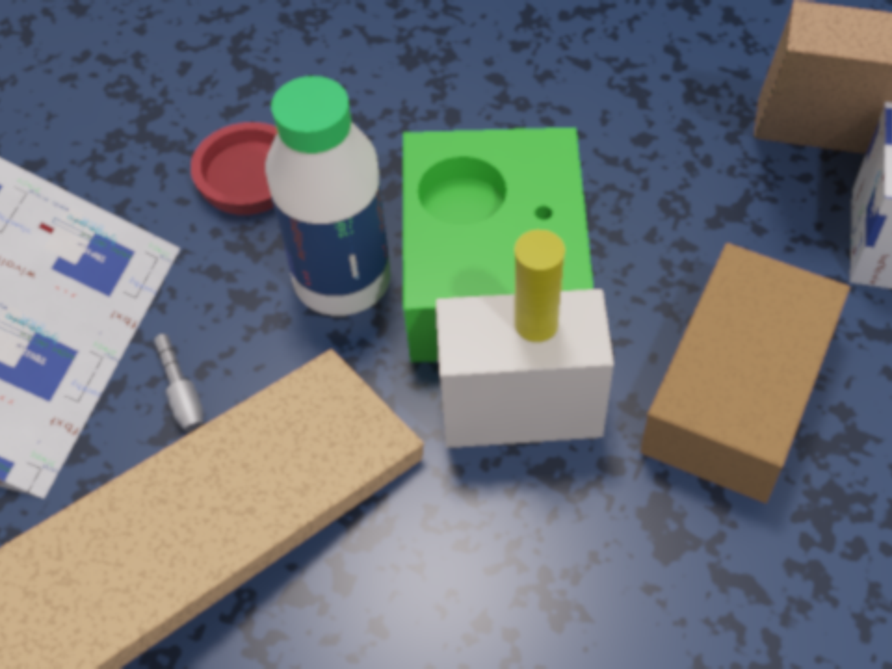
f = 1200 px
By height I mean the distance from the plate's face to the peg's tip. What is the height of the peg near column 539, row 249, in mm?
50
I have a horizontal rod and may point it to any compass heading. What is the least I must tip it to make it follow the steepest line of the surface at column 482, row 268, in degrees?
0
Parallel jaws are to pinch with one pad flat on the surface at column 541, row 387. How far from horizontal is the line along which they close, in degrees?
0
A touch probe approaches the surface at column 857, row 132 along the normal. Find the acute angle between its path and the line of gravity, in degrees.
67
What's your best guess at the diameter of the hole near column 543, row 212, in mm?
9
